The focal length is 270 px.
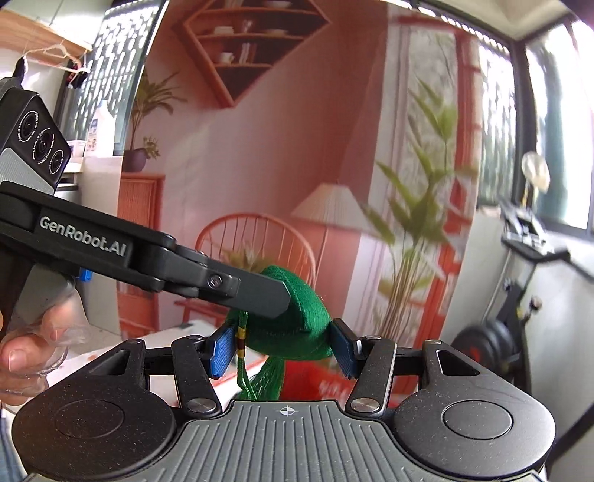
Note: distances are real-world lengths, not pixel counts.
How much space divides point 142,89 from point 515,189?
1.890m

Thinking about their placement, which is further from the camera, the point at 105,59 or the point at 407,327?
the point at 105,59

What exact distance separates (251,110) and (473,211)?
80.5cm

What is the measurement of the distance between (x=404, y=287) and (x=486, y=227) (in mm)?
670

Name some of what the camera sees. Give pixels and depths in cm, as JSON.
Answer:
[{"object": "toy", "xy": [297, 326], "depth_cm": 13.5}]

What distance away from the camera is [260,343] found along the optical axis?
138 mm

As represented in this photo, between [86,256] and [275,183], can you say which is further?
[275,183]

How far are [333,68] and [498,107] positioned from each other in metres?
1.296

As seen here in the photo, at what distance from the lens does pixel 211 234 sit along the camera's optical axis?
87.8 centimetres

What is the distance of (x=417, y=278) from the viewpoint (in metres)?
0.843

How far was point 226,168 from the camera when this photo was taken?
2.710 feet

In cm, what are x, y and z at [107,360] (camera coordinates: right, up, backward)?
(-5.4, -3.1, -6.9)

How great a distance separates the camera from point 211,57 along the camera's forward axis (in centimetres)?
74.1

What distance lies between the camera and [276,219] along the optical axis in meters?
0.850

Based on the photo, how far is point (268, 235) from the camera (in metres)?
0.864

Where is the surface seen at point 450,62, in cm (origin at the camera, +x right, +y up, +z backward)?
(59.2, 70.2, -66.1)

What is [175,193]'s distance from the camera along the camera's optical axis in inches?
33.66

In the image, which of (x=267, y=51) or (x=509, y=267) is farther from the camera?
(x=509, y=267)
